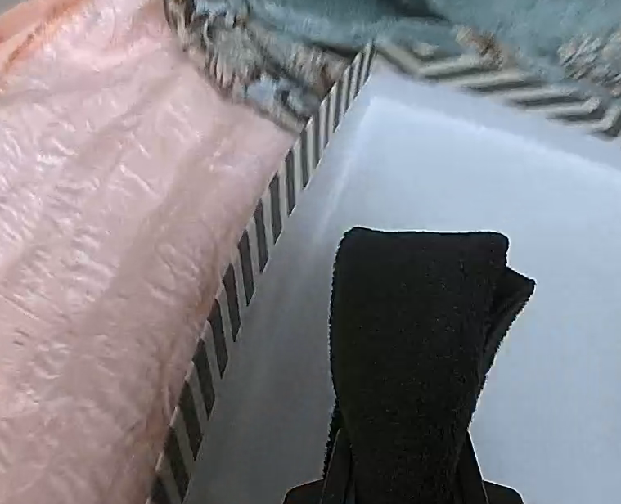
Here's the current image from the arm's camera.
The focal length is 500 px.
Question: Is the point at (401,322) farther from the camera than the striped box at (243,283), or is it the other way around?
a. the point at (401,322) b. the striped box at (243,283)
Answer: b

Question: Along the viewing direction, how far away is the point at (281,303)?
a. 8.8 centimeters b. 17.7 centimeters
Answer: b

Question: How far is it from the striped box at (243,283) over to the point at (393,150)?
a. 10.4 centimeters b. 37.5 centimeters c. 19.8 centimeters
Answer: a

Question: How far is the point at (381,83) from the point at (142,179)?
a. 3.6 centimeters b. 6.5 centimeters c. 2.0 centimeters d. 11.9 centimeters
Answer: d

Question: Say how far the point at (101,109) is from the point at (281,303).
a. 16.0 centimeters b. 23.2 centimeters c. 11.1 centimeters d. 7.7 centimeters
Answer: a

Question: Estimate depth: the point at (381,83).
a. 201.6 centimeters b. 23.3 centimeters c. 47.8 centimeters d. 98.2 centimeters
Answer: b

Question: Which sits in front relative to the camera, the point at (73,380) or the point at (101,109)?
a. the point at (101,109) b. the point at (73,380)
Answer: b

